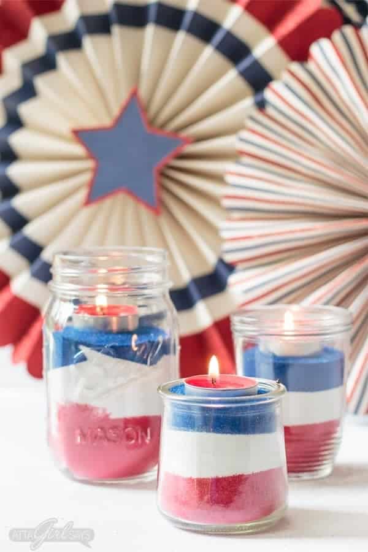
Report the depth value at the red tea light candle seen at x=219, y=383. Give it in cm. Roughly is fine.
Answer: 68
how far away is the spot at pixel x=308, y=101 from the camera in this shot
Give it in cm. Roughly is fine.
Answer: 86
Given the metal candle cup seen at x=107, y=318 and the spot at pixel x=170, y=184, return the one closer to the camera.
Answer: metal candle cup seen at x=107, y=318
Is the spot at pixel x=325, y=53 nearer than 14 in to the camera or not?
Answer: No
